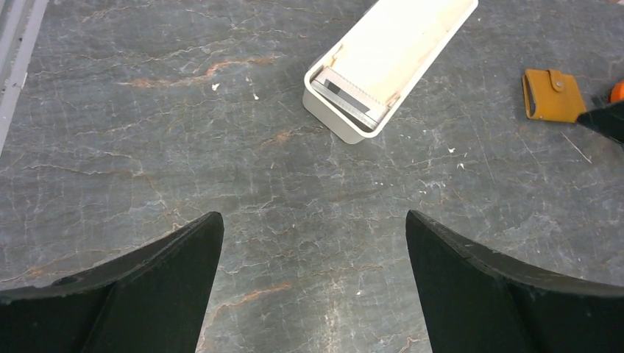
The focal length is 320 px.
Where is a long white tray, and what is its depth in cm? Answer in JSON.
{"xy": [400, 44], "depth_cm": 43.2}
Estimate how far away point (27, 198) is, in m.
0.299
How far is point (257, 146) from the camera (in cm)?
36.6
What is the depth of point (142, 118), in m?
0.340
